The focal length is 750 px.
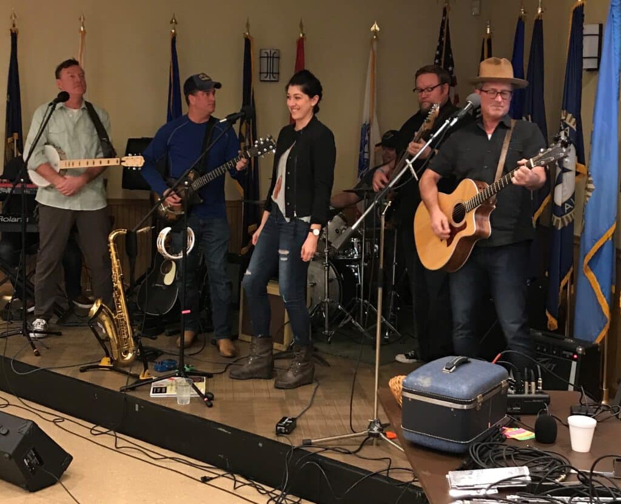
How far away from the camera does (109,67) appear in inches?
256

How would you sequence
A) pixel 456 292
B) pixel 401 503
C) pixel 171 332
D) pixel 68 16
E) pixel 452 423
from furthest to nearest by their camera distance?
pixel 68 16 → pixel 171 332 → pixel 456 292 → pixel 401 503 → pixel 452 423

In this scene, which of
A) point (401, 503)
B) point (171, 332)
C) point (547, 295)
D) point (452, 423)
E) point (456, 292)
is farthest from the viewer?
point (171, 332)

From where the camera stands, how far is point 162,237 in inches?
166

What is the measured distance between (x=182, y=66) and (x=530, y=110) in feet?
10.8

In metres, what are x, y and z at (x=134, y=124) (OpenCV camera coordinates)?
(-1.55, -1.13, 6.60)

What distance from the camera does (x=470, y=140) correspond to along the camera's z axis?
3354 millimetres

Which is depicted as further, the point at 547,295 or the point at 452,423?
the point at 547,295

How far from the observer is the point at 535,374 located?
11.4 ft

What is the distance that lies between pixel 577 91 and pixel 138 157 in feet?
8.16

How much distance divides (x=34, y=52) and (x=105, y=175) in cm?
117

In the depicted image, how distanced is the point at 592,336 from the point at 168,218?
2.47 metres

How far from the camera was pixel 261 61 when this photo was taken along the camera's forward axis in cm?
669

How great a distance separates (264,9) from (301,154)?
339 centimetres

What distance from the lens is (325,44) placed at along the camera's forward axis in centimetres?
675

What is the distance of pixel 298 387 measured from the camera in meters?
4.00

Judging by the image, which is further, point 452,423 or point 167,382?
point 167,382

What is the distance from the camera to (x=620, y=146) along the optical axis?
3.81m

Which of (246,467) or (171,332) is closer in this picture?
(246,467)

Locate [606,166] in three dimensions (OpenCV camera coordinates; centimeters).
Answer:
(146, -42, 368)

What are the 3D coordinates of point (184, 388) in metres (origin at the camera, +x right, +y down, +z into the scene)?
(-0.63, 0.69, 3.75)

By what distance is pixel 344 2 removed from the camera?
6.73 meters

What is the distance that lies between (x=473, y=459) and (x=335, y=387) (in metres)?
2.14
